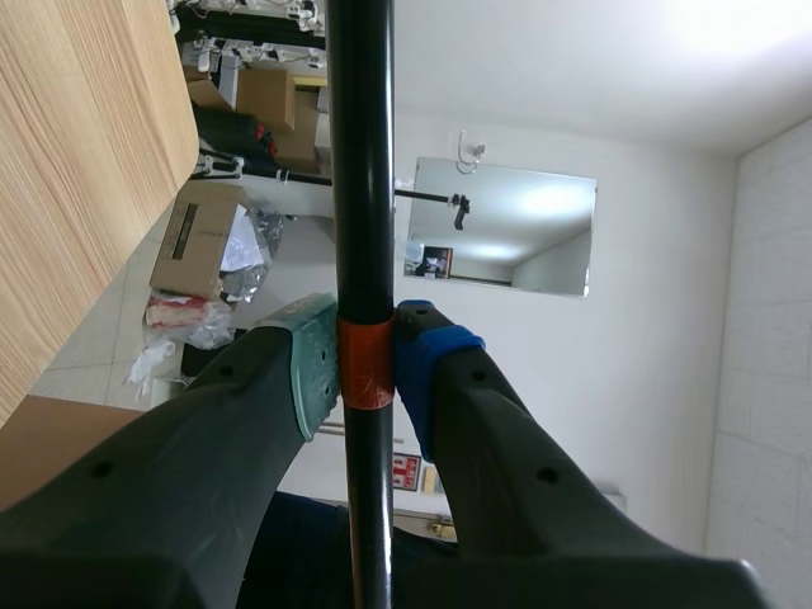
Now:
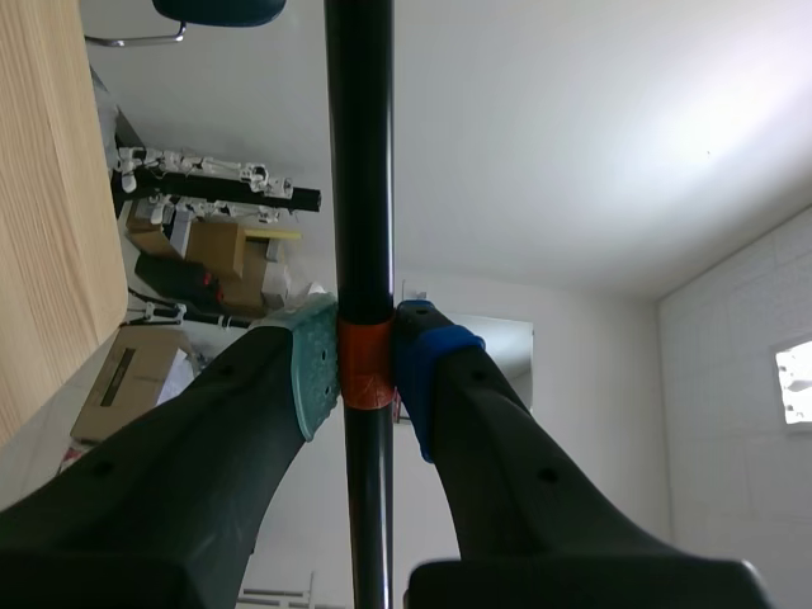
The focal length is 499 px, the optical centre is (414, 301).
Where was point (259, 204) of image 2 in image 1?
[309, 47]
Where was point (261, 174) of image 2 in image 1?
[310, 9]
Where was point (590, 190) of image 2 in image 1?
[684, 20]
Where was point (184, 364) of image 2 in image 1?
[245, 219]
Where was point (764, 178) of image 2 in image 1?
out of view
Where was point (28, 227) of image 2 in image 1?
[97, 57]
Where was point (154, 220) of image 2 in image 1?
[201, 67]
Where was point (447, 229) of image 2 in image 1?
[511, 72]
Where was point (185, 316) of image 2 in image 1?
[244, 170]
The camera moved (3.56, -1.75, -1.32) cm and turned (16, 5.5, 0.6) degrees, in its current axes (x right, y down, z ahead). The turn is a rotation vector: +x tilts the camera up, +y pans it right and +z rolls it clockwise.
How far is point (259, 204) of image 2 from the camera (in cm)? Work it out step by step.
Match in image 1: (309, 47)
Lens distortion: small
Corrected for the turn = (309, 47) rotated by (-16, -5.5, -0.6) degrees = (268, 202)
Shift in x = 268 − 259 = 9 px, too small to triangulate
Depth by eye ≈ 184.2 cm
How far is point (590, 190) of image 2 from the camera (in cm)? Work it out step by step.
Match in image 1: (684, 20)
Lens distortion: small
Corrected for the turn = (684, 20) rotated by (-16, -5.5, -0.6) degrees = (599, 188)
Shift in x = 599 − 590 = 9 px, too small to triangulate
Depth by eye ≈ 181.8 cm
